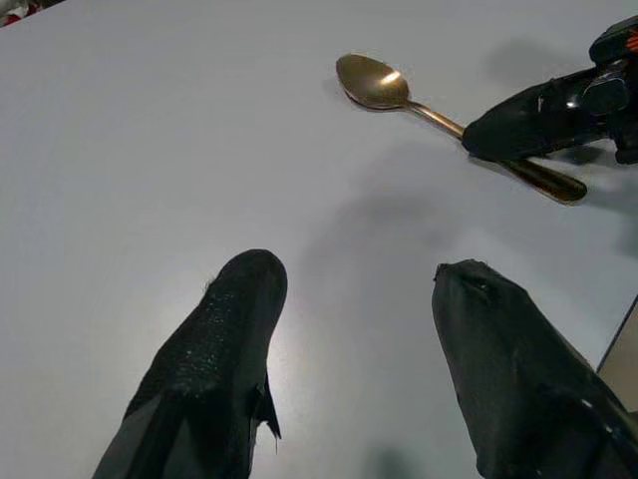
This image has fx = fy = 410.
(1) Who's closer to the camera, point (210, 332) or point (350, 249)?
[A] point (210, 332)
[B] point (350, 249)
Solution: A
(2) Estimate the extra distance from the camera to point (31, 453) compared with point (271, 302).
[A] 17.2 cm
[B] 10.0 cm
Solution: B
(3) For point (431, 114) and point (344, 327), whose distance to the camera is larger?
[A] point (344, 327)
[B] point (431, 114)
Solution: B
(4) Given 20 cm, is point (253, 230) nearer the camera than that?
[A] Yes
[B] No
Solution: B
